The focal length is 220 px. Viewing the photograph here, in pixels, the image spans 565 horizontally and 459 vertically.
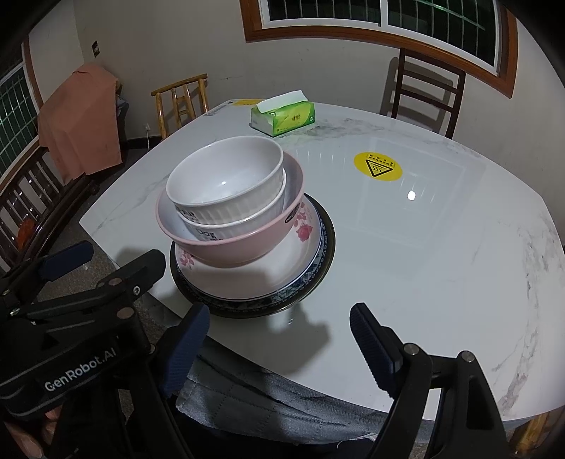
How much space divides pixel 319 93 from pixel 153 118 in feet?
5.186

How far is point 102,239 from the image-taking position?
1.069 ft

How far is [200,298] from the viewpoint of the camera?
200mm

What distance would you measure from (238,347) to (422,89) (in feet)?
4.307

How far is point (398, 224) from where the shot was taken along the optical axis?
28.0 cm

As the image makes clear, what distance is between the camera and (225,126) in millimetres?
537

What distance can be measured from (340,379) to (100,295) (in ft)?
0.677

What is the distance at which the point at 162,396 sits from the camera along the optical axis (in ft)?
0.167

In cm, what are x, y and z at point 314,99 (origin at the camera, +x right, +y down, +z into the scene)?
(20.8, -84.0, 104.1)

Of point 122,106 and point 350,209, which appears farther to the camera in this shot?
point 122,106

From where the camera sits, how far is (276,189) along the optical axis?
17.7 centimetres

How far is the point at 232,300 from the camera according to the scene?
0.192 m

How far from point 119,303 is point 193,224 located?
0.117 m

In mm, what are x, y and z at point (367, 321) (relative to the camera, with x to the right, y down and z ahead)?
(42, 37, 93)

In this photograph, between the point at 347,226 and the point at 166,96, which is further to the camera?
the point at 166,96

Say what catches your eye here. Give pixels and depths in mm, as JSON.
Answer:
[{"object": "grey quilted fabric", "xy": [247, 399], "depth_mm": 194}, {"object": "round yellow warning sticker", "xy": [378, 167], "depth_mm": 364}, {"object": "dark chair", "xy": [427, 95], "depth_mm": 731}, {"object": "pink bowl", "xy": [233, 247], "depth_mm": 165}]

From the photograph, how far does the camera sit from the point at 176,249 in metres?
0.233

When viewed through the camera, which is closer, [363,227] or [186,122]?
[363,227]
